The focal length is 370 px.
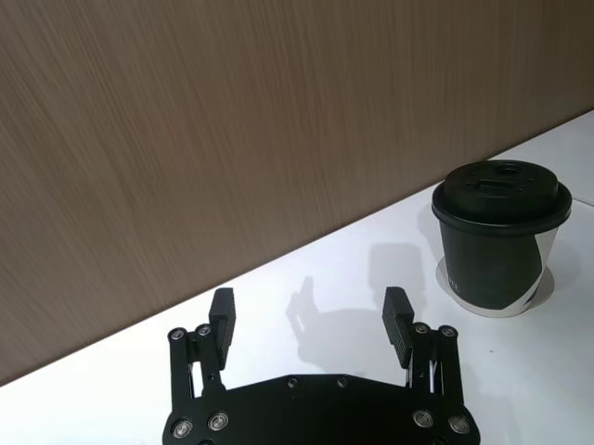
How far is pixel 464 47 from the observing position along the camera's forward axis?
435 mm

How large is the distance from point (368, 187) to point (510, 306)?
0.676ft

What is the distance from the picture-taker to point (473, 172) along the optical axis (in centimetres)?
26.2

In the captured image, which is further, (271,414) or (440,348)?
(440,348)

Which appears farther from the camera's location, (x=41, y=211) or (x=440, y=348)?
(x=41, y=211)

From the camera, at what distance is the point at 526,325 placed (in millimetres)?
269

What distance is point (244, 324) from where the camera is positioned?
0.32m

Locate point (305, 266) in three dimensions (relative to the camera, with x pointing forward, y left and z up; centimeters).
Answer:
(38.1, -0.8, -5.2)

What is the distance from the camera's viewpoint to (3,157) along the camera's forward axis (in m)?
0.26

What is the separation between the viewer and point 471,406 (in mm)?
221

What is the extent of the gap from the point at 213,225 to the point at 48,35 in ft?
0.64

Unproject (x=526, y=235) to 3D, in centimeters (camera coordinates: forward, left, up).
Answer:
(22.7, -14.3, -1.1)

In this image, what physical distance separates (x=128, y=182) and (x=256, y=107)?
0.13 meters

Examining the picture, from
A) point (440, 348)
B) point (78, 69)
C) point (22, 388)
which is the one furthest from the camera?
point (22, 388)

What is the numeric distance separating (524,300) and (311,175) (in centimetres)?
22.3

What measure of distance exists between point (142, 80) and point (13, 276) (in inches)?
7.43

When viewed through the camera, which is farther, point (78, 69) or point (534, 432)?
point (78, 69)

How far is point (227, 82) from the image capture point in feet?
1.04

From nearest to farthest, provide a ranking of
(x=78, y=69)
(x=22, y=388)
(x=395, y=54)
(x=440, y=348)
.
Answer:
1. (x=440, y=348)
2. (x=78, y=69)
3. (x=22, y=388)
4. (x=395, y=54)

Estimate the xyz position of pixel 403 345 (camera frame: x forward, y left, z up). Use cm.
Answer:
(15.0, -4.3, -5.3)

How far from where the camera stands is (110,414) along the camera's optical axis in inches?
10.45

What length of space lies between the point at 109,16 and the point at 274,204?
0.21 m

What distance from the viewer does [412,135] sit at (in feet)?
1.44
